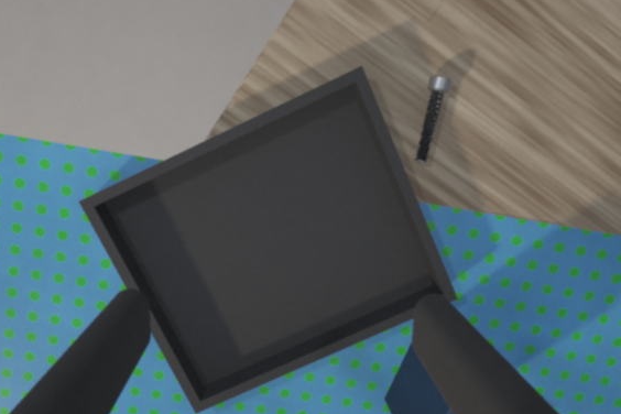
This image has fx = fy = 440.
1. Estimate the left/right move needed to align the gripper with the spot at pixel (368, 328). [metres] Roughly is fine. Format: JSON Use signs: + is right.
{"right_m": 0.05}
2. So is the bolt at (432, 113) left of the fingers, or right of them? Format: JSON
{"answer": "right"}
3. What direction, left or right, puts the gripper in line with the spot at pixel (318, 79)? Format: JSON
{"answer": "right"}
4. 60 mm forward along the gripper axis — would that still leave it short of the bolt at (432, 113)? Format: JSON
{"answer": true}
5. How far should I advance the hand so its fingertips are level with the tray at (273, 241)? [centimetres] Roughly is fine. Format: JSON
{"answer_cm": 14}
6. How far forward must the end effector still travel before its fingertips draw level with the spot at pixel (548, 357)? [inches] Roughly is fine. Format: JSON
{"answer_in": 6}
